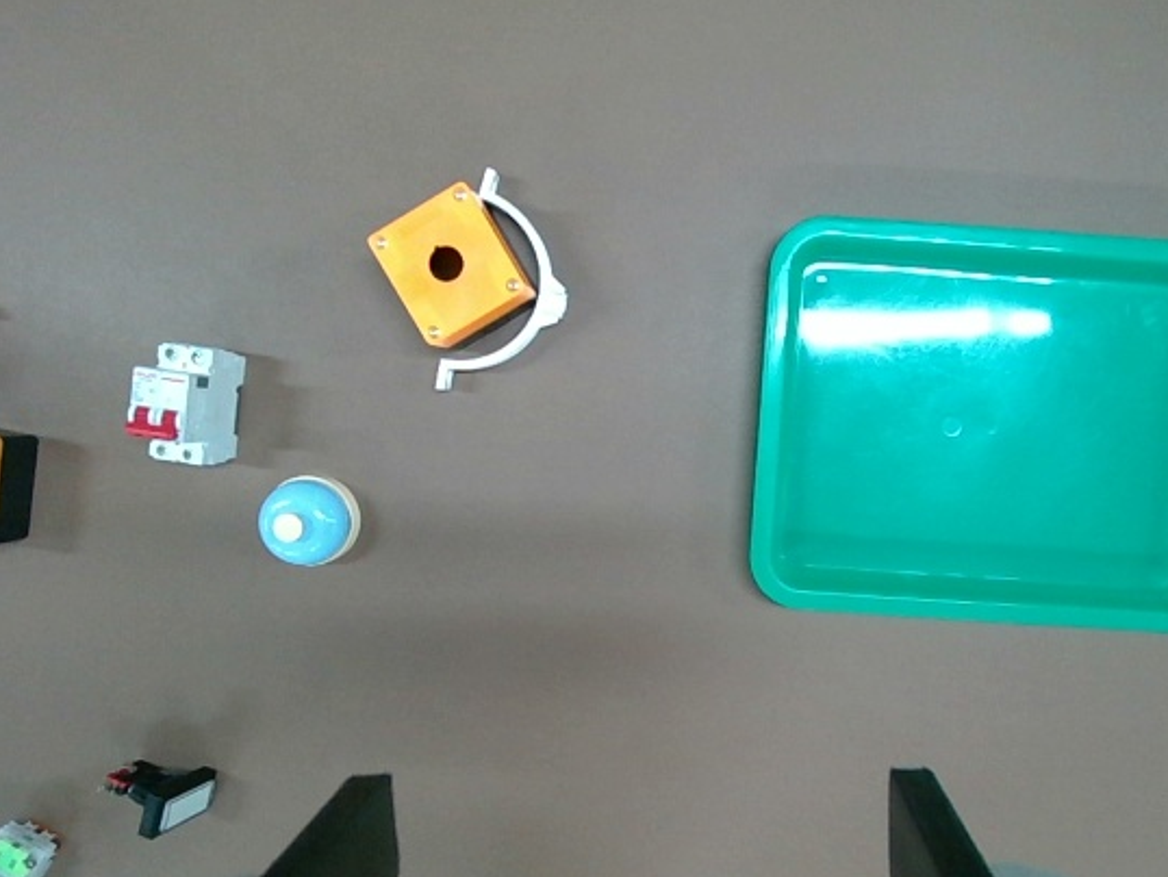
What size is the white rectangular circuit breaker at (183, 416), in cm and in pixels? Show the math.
Real size ~ 7.6 cm
Endpoints: (178, 461), (193, 345)
Apparent size = sqrt((193 - 178)**2 + (461 - 345)**2) = 117 px
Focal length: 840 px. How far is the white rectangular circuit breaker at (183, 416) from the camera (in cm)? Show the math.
Distance from the camera = focal length * real size / apparent size = 840 * 7.6 / 117 = 54.6 cm
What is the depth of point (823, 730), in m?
0.607
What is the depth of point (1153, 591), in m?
0.585
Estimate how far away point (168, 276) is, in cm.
58.1
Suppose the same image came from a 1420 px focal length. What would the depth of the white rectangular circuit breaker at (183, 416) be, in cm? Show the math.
Distance from the camera = focal length * real size / apparent size = 1420 * 7.6 / 117 = 92.2 cm
